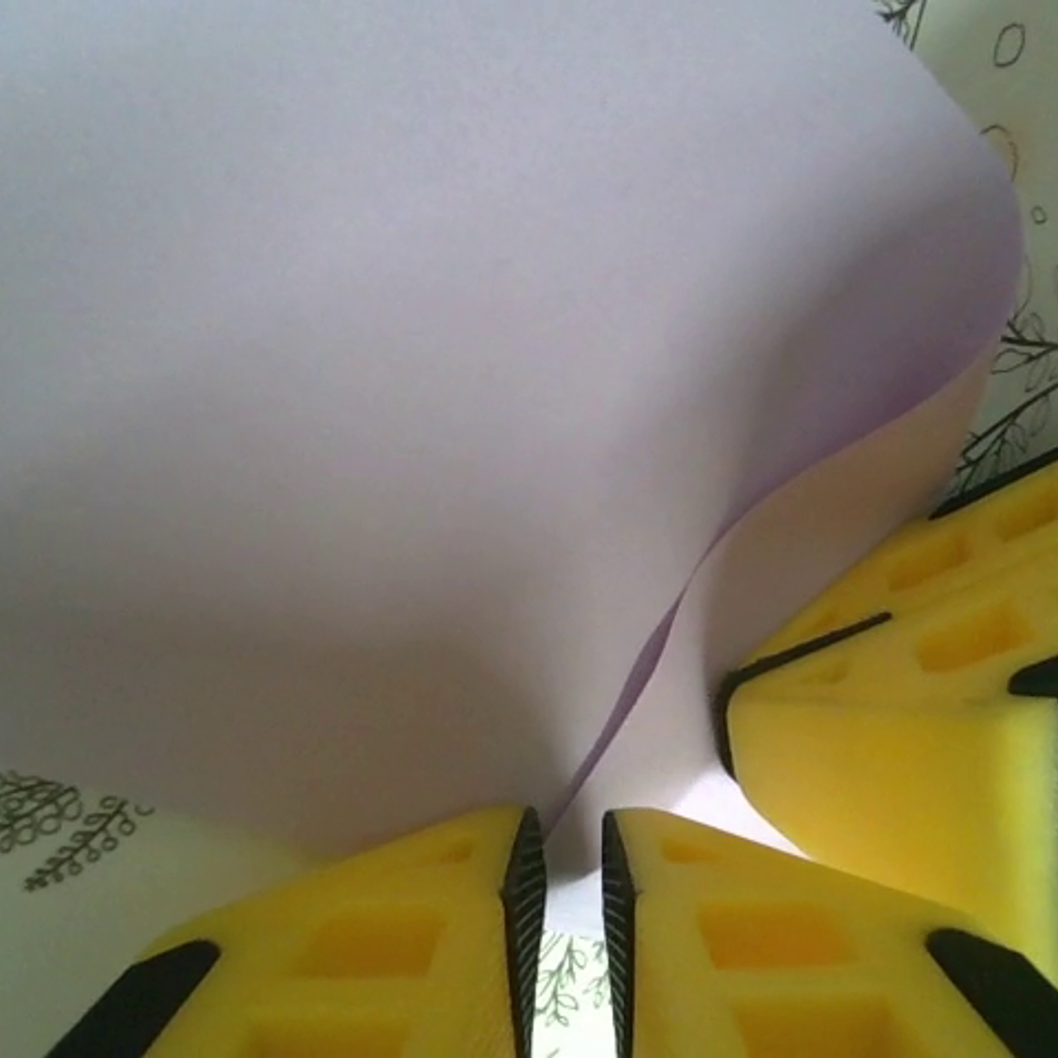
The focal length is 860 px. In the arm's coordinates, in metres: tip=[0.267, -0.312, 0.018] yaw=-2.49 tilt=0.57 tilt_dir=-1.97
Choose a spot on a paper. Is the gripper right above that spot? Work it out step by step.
Paper: pixel (325, 369)
Where the gripper would land: (559, 831)
Error right in the image ~ -0.023 m
Error up in the image ~ 0.052 m
Image right, in the arm's axes = (cos(yaw), sin(yaw)) = (cos(-2.49), sin(-2.49)) = (-0.795, -0.606)
Image up, in the arm's axes = (-sin(yaw), cos(yaw)) = (0.606, -0.795)
Move = error right * image right + error up * image up = -0.023 * (-0.795, -0.606) + 0.052 * (0.606, -0.795) = (0.050, -0.027) m
New position = tip + move = (0.267, -0.312) + (0.050, -0.027) = (0.317, -0.339) m
Distance to move = sqrt(0.050**2 + (-0.027)**2) = 0.057 m
Lined up (within 0.02 m)? 0.057 >= 0.02, so no
